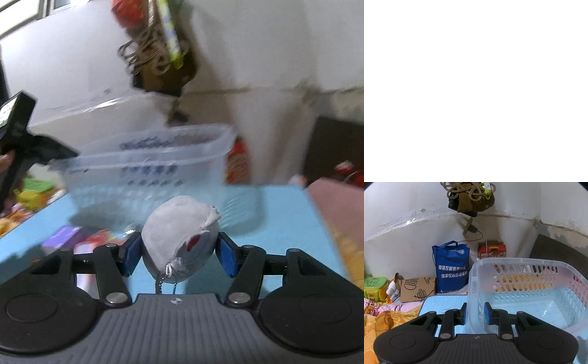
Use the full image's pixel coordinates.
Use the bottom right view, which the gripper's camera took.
[request] The blue tote bag at (x=451, y=267): how wide? A rough figure will do.
[reply] 24 centimeters
[request] which of the red box at (x=492, y=251) and the blue tote bag at (x=451, y=267) does the camera see from farther away
[reply] the red box
[request] distance the red box at (x=492, y=251) and the light blue mat at (x=442, y=302)
A rough figure will do.
[reply] 69 centimeters
